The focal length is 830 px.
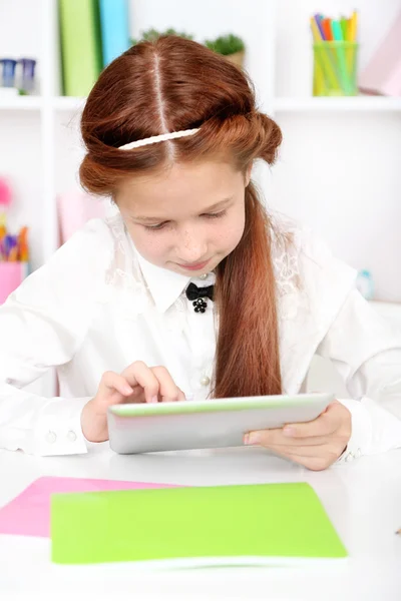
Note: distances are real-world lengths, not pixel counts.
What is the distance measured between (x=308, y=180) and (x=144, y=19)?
28.7 inches

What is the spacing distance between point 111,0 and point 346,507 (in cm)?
188

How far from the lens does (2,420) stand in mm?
1244

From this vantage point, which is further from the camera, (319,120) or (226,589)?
(319,120)

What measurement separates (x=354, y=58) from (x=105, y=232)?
1201 mm

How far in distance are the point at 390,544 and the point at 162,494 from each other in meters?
0.26

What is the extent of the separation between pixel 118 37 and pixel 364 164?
855 mm

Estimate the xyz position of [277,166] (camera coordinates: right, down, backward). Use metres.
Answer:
(0.24, -0.43, -2.63)

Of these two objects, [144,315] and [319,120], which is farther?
[319,120]

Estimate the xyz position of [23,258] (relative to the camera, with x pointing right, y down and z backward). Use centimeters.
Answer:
(-54, -13, -252)

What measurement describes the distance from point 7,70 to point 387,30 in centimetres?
117

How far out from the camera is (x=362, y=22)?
2555 millimetres

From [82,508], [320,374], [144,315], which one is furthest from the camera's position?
[320,374]

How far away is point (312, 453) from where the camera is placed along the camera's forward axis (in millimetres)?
1070

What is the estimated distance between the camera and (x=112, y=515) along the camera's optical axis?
34.4 inches

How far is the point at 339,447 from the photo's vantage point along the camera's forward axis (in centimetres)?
110

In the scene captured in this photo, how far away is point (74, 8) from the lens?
7.80 feet

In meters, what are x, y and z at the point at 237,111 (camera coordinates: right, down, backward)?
(0.05, -0.28, -1.23)

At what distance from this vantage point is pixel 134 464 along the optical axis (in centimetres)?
109

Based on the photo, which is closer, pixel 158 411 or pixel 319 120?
pixel 158 411

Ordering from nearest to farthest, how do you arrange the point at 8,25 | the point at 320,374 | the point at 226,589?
1. the point at 226,589
2. the point at 320,374
3. the point at 8,25

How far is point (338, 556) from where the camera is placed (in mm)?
781

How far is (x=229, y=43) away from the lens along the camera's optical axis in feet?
7.97
